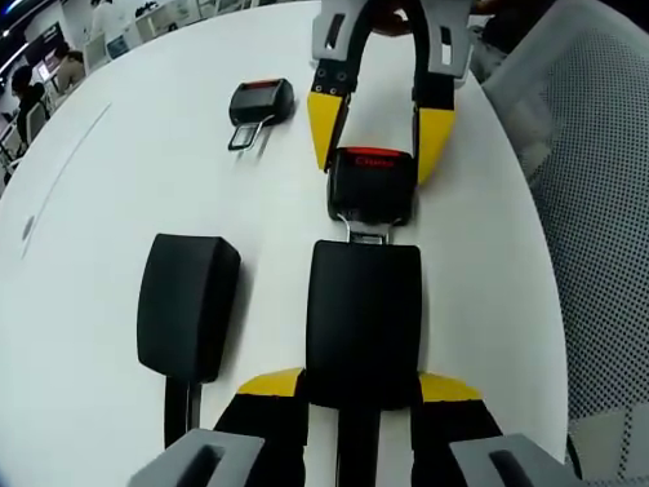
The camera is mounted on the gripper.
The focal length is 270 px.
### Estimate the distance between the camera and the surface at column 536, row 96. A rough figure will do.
The depth is 17 cm.

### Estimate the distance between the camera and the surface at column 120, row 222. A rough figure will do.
The depth is 18 cm.

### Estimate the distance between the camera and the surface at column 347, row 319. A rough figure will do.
The depth is 11 cm.

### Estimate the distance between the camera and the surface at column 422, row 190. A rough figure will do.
The depth is 17 cm.

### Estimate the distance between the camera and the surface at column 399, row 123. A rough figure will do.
The depth is 21 cm.

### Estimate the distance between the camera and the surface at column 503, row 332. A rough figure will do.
The depth is 13 cm.

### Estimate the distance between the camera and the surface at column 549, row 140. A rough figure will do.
Roughly 17 cm.

